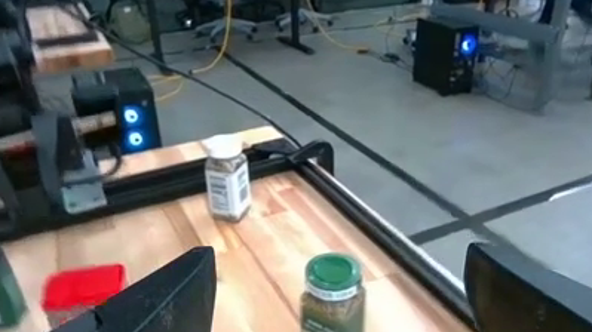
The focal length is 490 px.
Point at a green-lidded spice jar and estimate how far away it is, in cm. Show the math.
Pixel: (333, 297)
Edge pixels: (301, 316), (364, 316)
Size in the image = 364 - 301 = 63 px
Physical size ≈ 5.2 cm
Distance = focal length × physical size / size in the image = 490 × 5.2 / 63 = 40.4 cm
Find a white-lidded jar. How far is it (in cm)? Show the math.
Pixel: (227, 165)
Edge pixels: (222, 135), (231, 222)
Size in the image = √((231 - 222)² + (222 - 135)²) = 87 px
Physical size ≈ 11.4 cm
Distance = focal length × physical size / size in the image = 490 × 11.4 / 87 = 64.2 cm
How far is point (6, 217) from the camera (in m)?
0.631
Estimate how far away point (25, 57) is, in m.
0.393
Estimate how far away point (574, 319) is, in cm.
7.6
